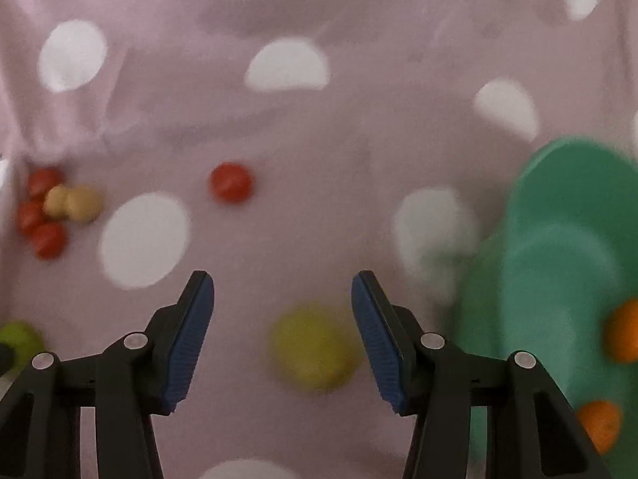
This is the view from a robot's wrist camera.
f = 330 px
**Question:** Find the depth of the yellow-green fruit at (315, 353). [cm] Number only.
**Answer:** 13.9

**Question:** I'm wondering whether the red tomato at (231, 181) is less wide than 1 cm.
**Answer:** nope

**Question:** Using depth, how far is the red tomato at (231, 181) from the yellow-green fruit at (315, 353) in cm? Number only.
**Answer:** 11.4

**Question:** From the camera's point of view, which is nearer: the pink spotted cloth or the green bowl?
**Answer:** green bowl

